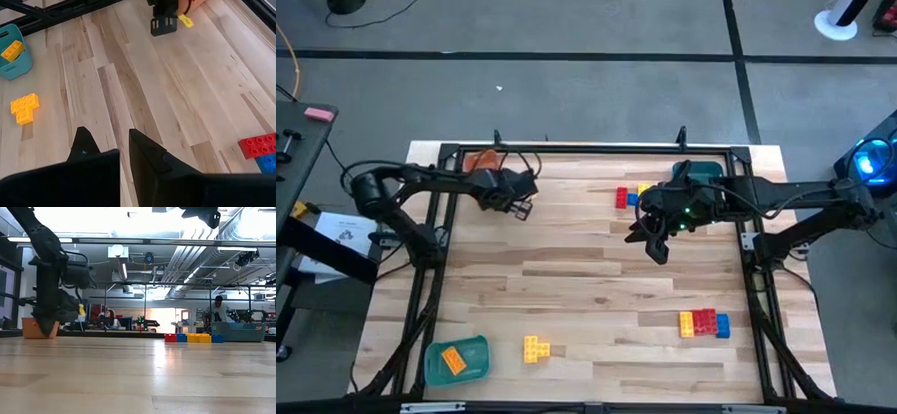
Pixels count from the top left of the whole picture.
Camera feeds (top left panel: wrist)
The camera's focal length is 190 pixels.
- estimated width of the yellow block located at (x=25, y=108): 6.3 centimeters
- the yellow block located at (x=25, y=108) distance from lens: 44.0 centimeters
